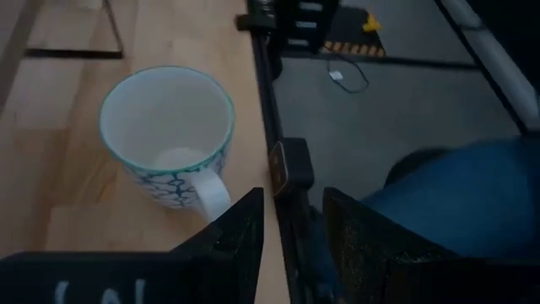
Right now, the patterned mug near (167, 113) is 151 millimeters from the gripper tips.
